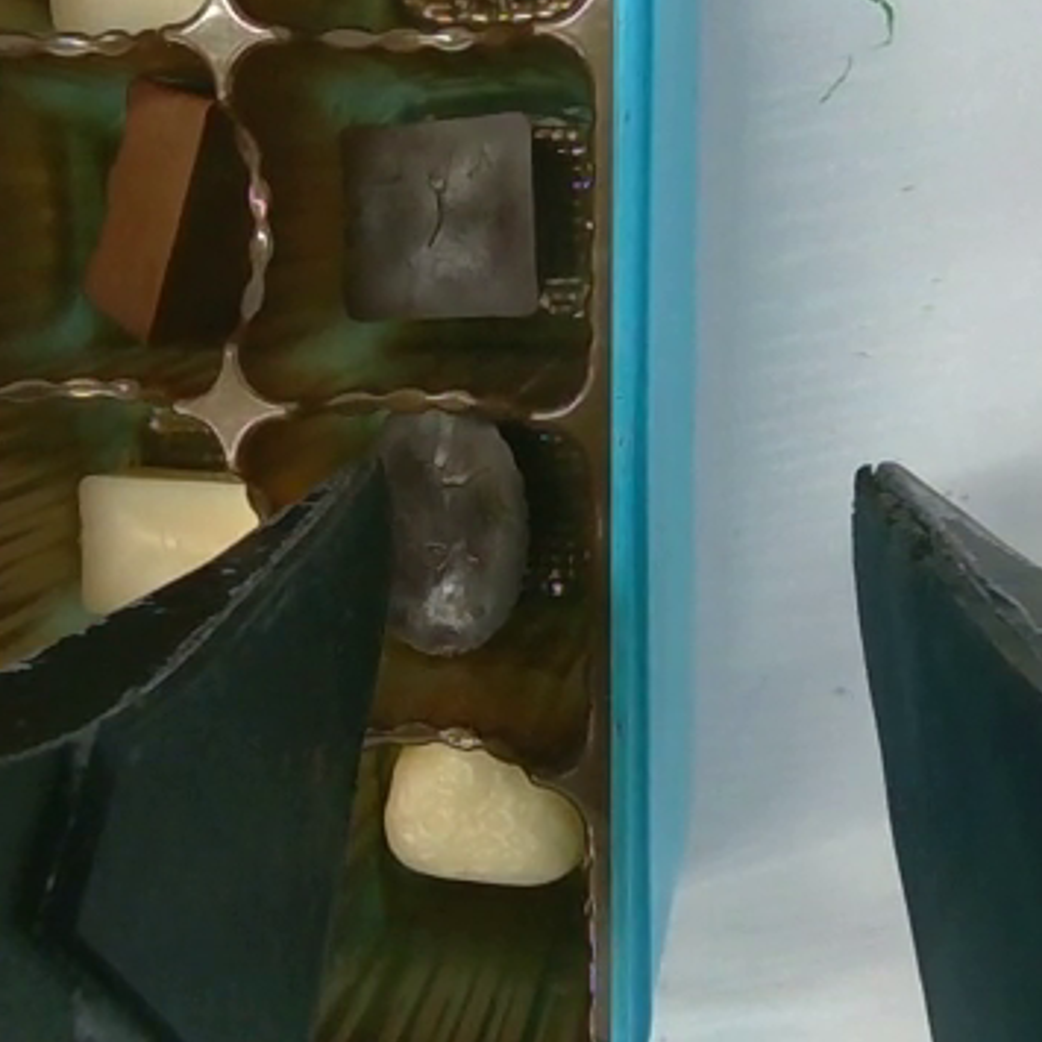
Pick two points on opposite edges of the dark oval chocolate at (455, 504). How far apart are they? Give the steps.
Actual size ~ 3.3 cm
Endpoints: (451, 416), (463, 654)
Size in pixels = sqrt((463 - 451)**2 + (654 - 416)**2) = 238 px
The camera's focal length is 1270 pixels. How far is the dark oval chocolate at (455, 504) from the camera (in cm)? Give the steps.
Distance from the camera = focal length * actual size / size in pixels = 1270 * 3.3 / 238 = 17.6 cm
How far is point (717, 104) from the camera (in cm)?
18.5
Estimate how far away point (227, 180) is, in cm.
17.2
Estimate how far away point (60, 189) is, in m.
0.174
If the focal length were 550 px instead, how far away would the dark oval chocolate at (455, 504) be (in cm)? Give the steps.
Distance from the camera = focal length * actual size / size in pixels = 550 * 3.3 / 238 = 7.6 cm
